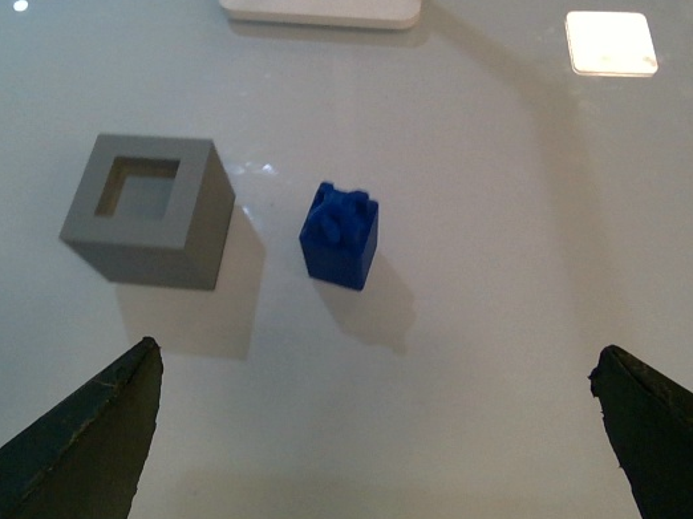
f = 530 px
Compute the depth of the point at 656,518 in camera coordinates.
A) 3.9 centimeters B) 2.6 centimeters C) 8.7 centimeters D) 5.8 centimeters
C)
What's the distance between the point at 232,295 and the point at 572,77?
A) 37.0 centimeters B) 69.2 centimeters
A)
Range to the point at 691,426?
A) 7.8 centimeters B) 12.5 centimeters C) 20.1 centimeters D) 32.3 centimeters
A)
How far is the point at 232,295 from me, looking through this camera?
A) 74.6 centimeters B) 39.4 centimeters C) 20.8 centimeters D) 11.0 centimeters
B)
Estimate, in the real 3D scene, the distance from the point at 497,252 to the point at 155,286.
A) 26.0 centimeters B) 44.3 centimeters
A)
